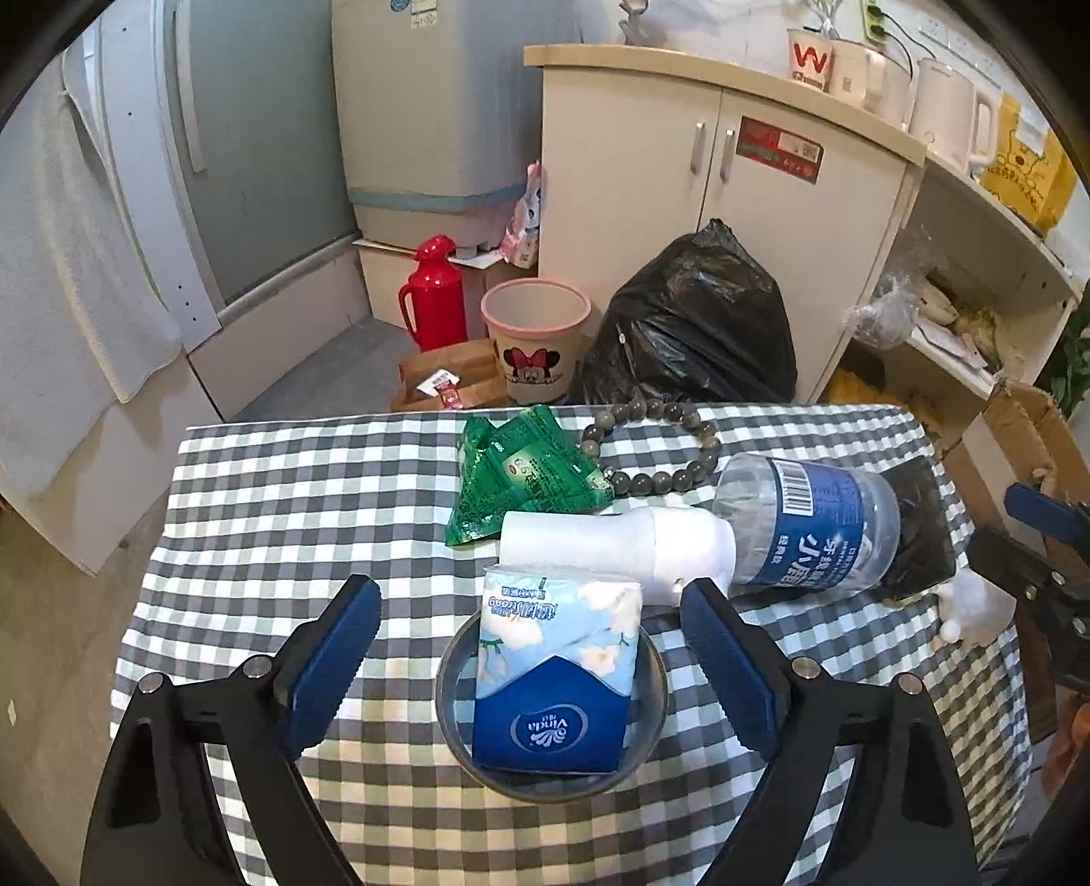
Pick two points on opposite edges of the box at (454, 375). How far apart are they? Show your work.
Actual span ≈ 17.0 cm
Edges: (401, 379), (500, 372)
Apparent span = √((500 − 401)² + (379 − 372)²) = 99 px
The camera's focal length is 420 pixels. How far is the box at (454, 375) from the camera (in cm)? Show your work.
Depth = focal length × actual span ÷ apparent span = 420 × 17.0 ÷ 99 = 72.1 cm
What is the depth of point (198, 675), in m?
0.137
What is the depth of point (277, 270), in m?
0.889
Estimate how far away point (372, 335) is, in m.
1.166
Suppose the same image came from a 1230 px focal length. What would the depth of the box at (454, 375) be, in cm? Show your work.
Depth = focal length × actual span ÷ apparent span = 1230 × 17.0 ÷ 99 = 211.2 cm
